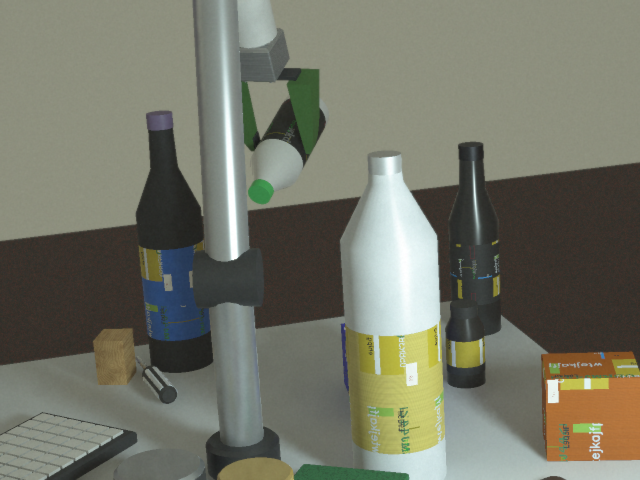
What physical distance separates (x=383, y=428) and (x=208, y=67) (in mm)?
365

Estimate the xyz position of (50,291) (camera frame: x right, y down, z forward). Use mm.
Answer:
(-982, 188, 4937)

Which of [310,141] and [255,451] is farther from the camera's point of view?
[310,141]

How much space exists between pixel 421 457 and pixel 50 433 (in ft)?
1.315

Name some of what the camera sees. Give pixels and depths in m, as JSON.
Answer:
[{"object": "box", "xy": [591, 406], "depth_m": 1.274}, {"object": "bottle", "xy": [465, 345], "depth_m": 1.469}]

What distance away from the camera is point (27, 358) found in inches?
167.93

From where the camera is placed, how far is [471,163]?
1596mm

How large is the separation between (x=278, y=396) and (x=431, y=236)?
36.5cm

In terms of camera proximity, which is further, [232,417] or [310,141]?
[310,141]

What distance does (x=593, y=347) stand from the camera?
4051 millimetres

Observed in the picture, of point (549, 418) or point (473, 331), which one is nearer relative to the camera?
point (549, 418)

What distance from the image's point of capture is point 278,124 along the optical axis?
5.741ft

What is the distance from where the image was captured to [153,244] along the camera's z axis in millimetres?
1544

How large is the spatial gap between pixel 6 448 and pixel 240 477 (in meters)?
0.379

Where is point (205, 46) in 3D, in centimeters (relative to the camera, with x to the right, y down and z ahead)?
(-10.4, -17.6, 123.1)

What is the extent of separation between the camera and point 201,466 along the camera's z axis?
1254 millimetres

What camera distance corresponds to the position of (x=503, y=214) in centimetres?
557.8

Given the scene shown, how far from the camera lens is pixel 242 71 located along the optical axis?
1.658m
